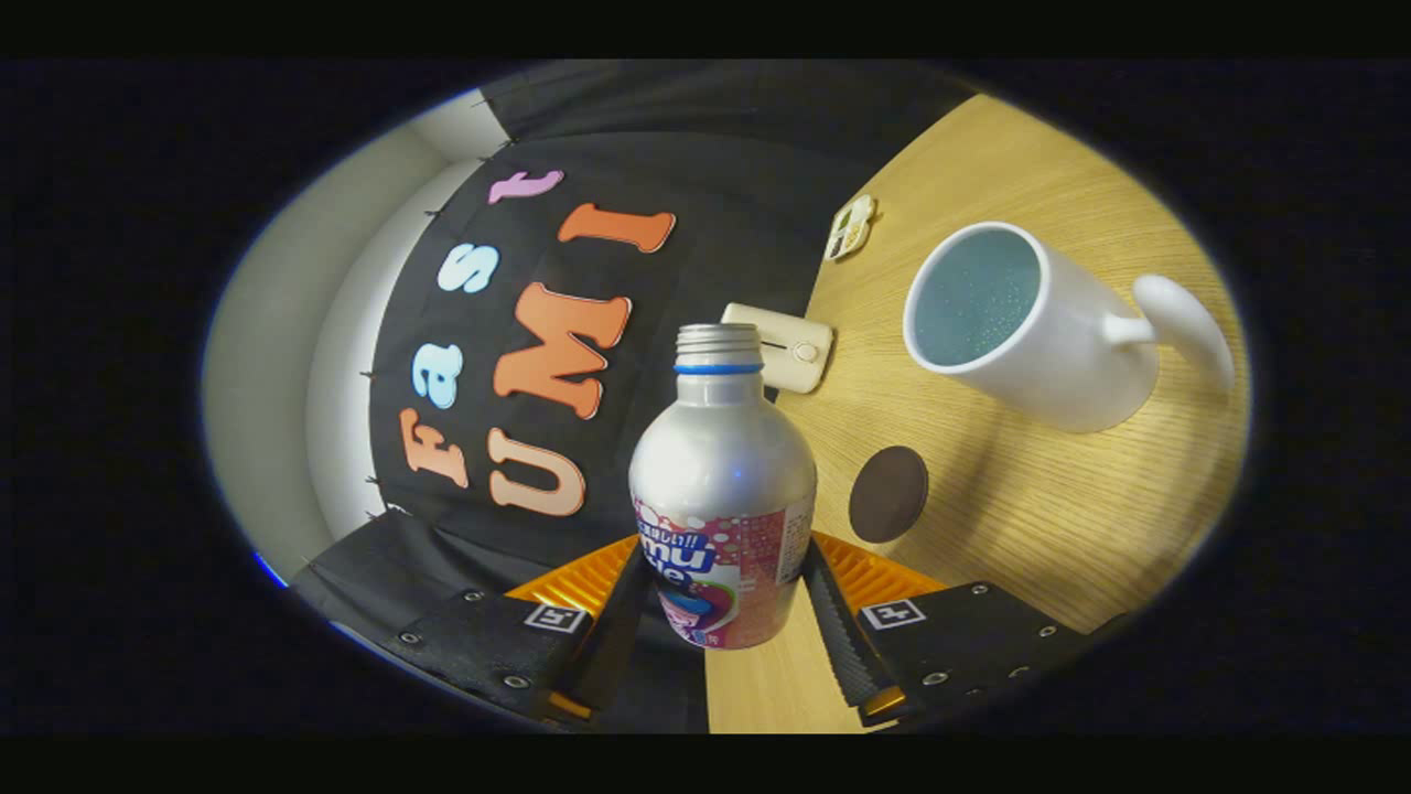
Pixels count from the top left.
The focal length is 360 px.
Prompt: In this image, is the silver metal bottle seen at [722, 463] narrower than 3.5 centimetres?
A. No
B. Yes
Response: A

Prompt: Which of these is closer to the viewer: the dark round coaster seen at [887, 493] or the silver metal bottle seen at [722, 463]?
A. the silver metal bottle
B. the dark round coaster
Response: A

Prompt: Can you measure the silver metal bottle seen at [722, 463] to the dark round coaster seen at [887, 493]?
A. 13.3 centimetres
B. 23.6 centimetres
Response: B

